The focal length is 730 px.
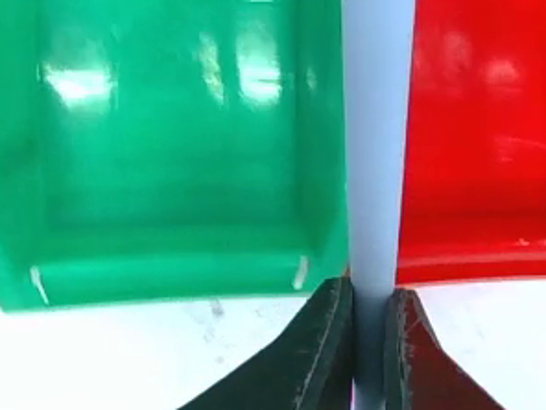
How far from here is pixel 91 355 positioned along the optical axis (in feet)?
1.016

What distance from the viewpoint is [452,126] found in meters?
0.309

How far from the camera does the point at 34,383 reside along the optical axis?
0.308 m

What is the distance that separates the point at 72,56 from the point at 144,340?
11.6cm

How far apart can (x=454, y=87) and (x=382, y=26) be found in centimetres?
20.6

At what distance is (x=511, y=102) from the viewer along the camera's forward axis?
31.1cm

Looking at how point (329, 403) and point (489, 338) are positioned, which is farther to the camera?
point (489, 338)

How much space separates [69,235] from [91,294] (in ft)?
0.107

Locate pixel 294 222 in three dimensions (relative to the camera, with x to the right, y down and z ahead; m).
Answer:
(0.009, 0.007, 0.299)

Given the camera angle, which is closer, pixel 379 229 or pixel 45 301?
pixel 379 229

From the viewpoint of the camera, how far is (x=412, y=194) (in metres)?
0.310

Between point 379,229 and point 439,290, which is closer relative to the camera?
point 379,229

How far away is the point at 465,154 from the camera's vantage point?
312mm

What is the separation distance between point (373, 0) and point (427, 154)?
0.678 feet

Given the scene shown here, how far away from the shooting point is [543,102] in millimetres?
313

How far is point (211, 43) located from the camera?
29.1 centimetres

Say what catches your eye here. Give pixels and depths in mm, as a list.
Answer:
- toothbrush (371, 43): 113 mm

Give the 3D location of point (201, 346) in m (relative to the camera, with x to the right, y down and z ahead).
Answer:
(-0.029, 0.060, 0.316)
